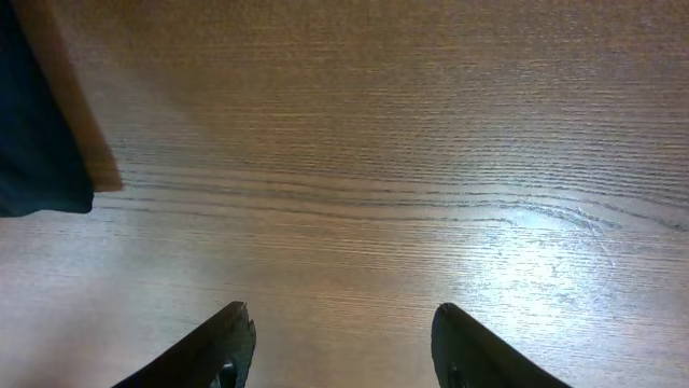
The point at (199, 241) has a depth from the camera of 0.260 metres.
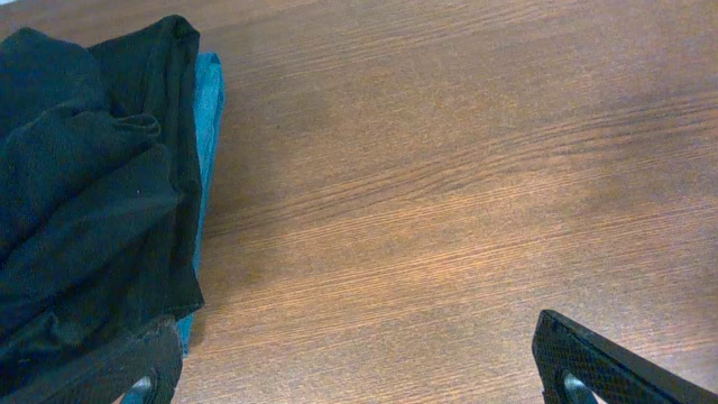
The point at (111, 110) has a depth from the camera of 0.300 metres.
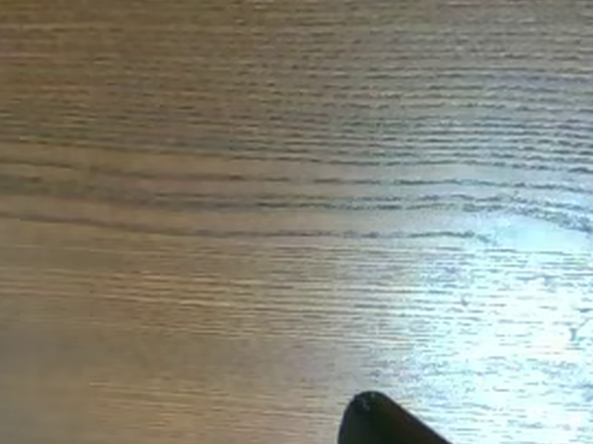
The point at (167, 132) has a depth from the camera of 0.216 metres.
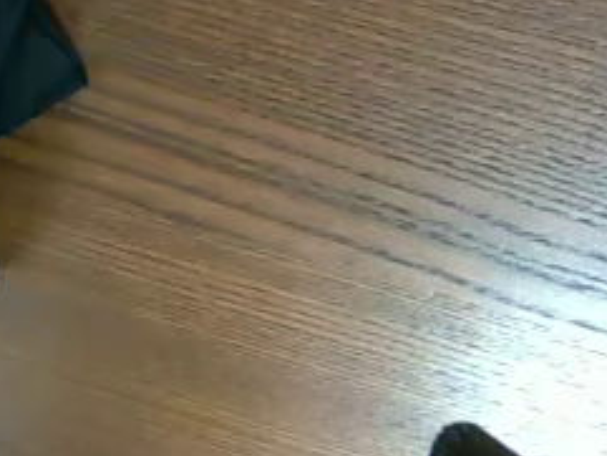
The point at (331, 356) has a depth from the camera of 0.243 metres.
